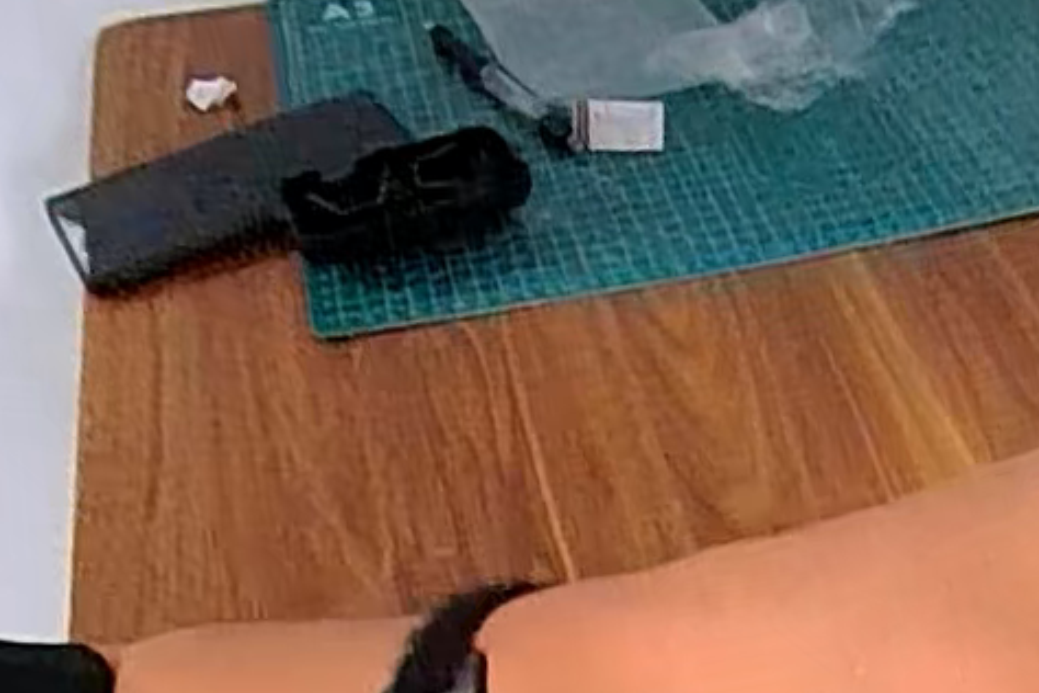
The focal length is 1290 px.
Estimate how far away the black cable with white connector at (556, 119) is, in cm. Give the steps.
Edges: (433, 53), (665, 134)
Physical size ≈ 12.7 cm
Apparent size = √((665 - 433)² + (134 - 53)²) = 246 px
Distance from the camera = focal length · physical size / apparent size = 1290 · 12.7 / 246 = 66.6 cm
